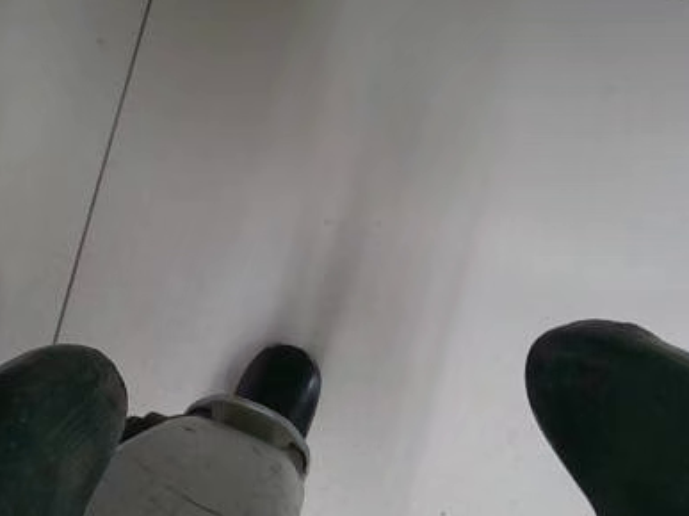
### is the spot at pixel (643,431) behind the spot at pixel (559,241) depth-wise
No

### From the camera's point of view, is the spot at pixel (602,209) more than 50 centimetres away?
Yes

### Tell me the distance from the viewpoint to the spot at pixel (200,324). Report lengths in cm.
Approximately 60.8 centimetres

### What depth would a depth sensor at the camera report for the spot at pixel (396,324) (cm)?
Approximately 63.1 centimetres

### Checking: how far is the spot at pixel (305,360) from my camera right now (cm)?
Approximately 60.1 centimetres

